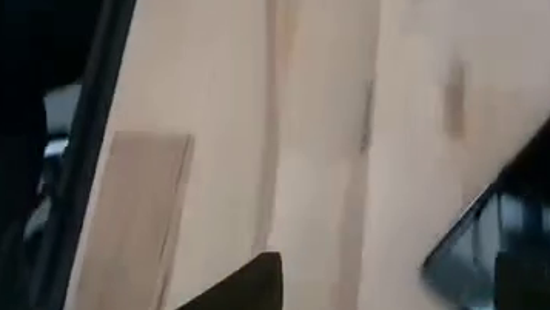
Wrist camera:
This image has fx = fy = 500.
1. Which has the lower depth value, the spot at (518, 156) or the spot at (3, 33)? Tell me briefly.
The spot at (518, 156), I think.
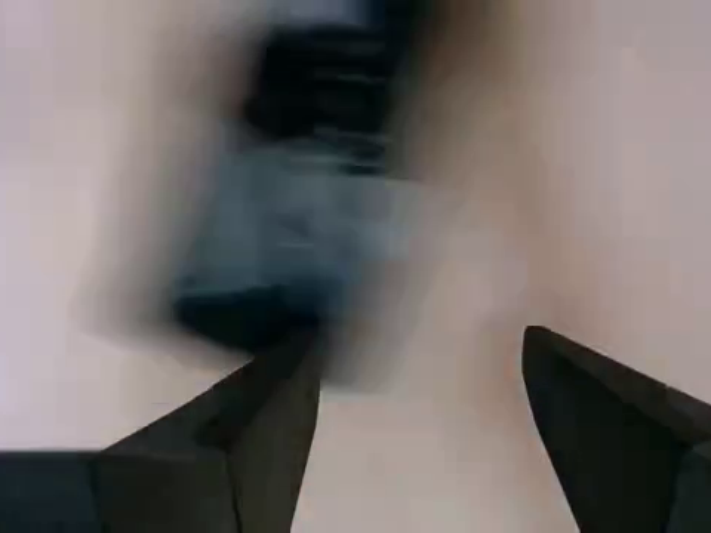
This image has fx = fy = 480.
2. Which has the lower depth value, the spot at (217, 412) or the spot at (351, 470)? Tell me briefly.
The spot at (217, 412), I think.
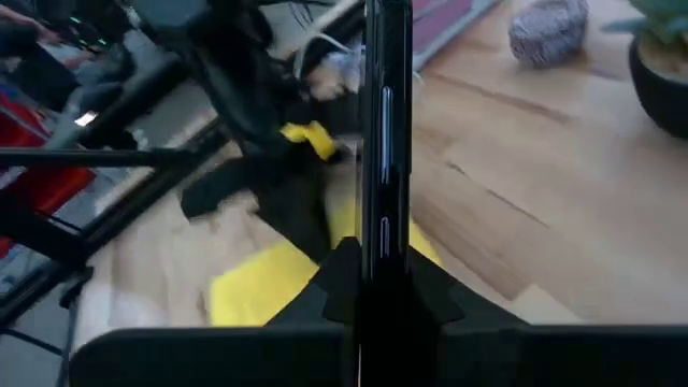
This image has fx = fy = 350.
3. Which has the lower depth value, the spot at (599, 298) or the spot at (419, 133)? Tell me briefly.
The spot at (599, 298), I think.
